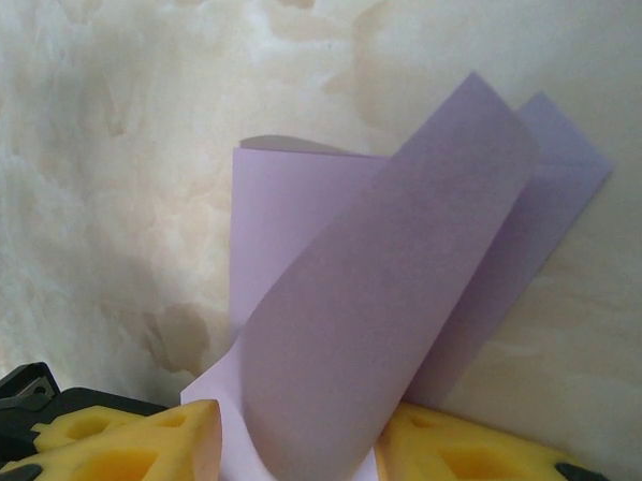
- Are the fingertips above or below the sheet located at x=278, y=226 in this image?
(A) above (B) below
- (B)
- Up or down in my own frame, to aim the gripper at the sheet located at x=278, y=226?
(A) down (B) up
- (B)
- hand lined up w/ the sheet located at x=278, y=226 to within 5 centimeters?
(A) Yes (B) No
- (A)
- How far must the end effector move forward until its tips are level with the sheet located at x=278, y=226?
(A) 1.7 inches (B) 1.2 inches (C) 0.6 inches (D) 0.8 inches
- (B)
